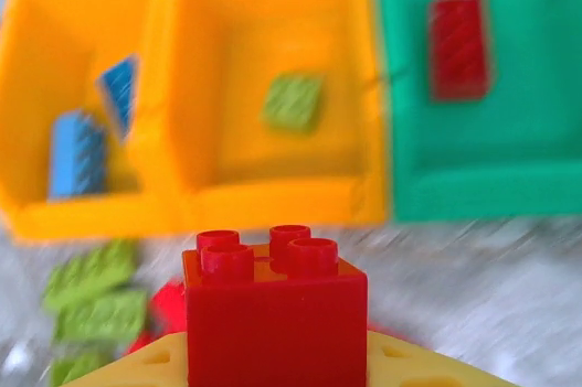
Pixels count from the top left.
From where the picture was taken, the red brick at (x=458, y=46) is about 256 mm away.
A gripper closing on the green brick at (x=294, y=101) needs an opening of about 35 mm.
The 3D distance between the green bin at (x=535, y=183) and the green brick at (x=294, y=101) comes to 142 mm.
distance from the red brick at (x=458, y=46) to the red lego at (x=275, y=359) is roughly 247 mm
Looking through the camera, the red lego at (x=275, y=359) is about 68 mm away.
